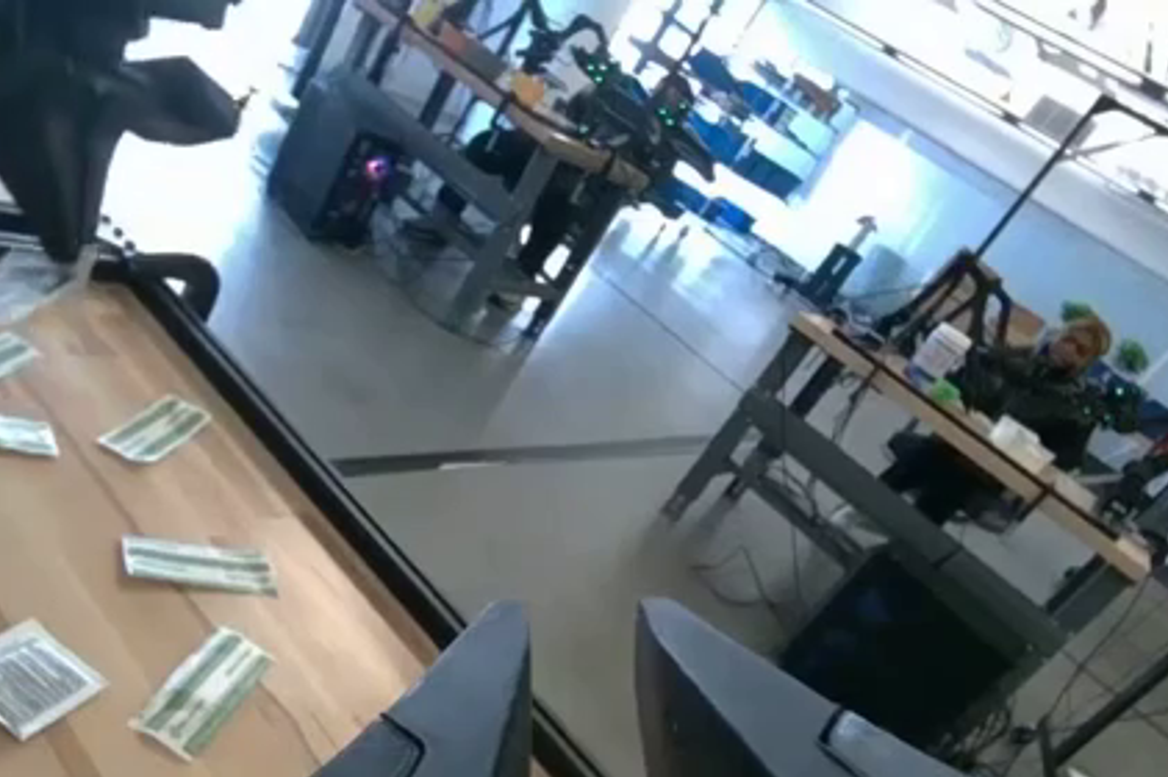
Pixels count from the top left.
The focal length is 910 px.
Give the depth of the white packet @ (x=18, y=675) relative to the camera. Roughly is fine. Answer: Approx. 16 in
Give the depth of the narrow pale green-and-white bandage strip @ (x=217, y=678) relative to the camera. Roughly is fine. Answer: Approx. 18 in
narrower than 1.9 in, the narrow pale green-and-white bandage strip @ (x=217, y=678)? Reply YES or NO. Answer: YES
